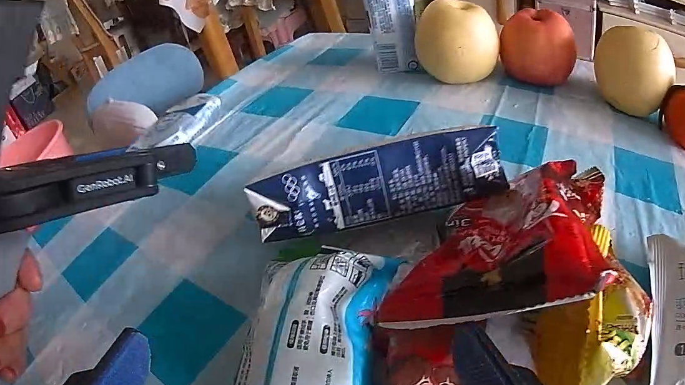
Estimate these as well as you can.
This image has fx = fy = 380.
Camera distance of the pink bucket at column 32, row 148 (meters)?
~0.424 meters
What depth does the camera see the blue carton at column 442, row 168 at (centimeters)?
~17.9 centimeters
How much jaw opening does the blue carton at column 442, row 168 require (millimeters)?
~37 millimeters
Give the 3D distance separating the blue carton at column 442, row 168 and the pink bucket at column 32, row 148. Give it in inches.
~19.9 inches
